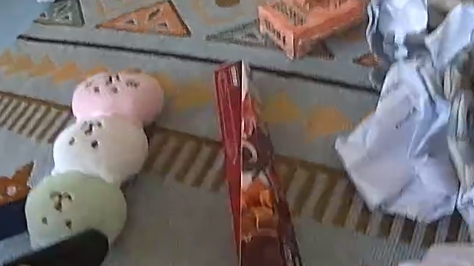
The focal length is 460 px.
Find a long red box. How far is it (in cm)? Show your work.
Location: (260, 236)
Edges: (233, 235), (292, 226)
Size in the image = sqrt((292 - 233)**2 + (235 - 226)**2) = 60 px
True size ~ 2.5 cm
Distance from the camera = focal length * true size / size in the image = 460 * 2.5 / 60 = 19.2 cm
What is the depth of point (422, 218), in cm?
19.4
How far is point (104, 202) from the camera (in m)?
0.203
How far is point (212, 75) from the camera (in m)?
0.275
